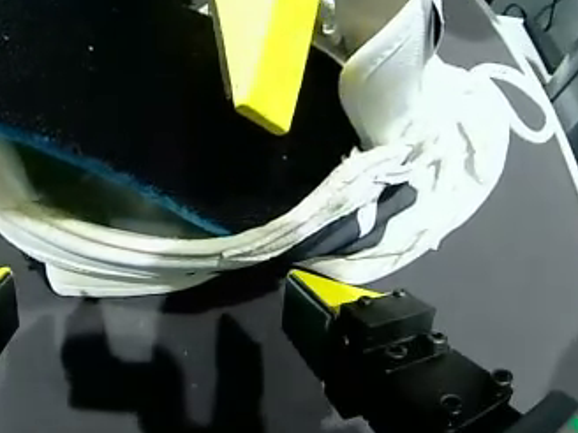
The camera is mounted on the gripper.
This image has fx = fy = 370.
So how far away from us is pixel column 51, row 361 in this picture? A rough figure will do. Say it as you would aloud. -> fifteen centimetres
what is distance of pixel column 258, row 305 to the camera
A rough figure will do. Say it as you would aloud. -> nineteen centimetres
What distance is pixel column 168, row 308 from the camera at? A rough figure will do. Say it as you would aloud. -> eighteen centimetres
How far is pixel column 266, row 421 from where the picture was taken? A rough figure will do. Say it as you would aloud. -> seventeen centimetres
How far is pixel column 168, row 308 to pixel column 51, row 361? A rough figure will do. Say it as you would aloud. -> seven centimetres
Give me the range from the camera to pixel column 175, row 322. A rough figure will do. Say it as you would aloud. -> eighteen centimetres
What's the z-distance of pixel column 189, row 423 from the camera? A rough figure will do. Say it as you would aloud. -> sixteen centimetres
